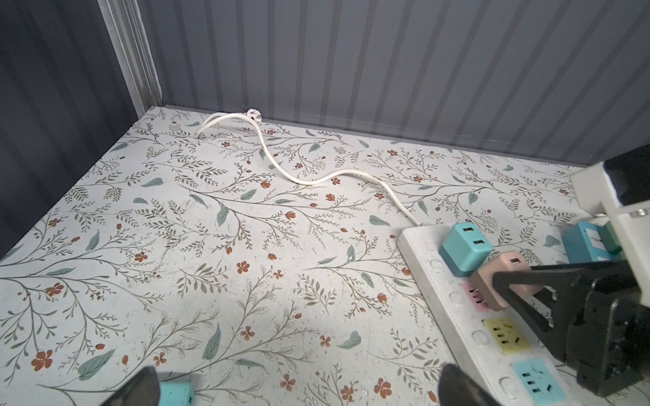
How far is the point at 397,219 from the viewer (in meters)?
0.438

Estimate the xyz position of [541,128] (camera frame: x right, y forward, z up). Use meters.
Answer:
(0.421, 0.610, 0.135)

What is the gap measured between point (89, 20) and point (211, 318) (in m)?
0.502

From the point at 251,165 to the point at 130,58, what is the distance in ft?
1.081

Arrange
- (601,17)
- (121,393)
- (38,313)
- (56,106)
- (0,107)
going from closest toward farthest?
1. (121,393)
2. (38,313)
3. (0,107)
4. (56,106)
5. (601,17)

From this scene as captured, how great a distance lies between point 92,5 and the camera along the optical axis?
1.466 ft

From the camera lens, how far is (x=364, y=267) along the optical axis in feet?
1.206

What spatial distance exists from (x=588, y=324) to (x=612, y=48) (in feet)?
1.711

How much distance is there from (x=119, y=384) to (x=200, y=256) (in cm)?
14.5

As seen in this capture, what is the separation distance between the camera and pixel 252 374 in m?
0.261

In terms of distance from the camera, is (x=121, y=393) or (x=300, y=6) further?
(x=300, y=6)

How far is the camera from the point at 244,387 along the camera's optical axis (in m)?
0.253

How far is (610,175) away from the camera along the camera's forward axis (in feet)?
0.680

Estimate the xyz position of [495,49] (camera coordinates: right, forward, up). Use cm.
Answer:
(28.5, 52.4, 24.2)

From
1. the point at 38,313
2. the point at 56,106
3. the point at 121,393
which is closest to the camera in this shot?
the point at 121,393

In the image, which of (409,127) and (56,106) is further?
(409,127)

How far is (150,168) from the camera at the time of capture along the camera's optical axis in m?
0.438

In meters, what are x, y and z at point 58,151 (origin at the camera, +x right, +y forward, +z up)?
(-0.416, 0.404, 0.075)

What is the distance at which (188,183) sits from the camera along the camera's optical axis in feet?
1.405

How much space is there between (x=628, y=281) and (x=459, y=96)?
44.0 centimetres

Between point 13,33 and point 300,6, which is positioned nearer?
point 13,33

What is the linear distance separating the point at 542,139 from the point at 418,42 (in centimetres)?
32.7

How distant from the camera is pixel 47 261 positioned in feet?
0.998
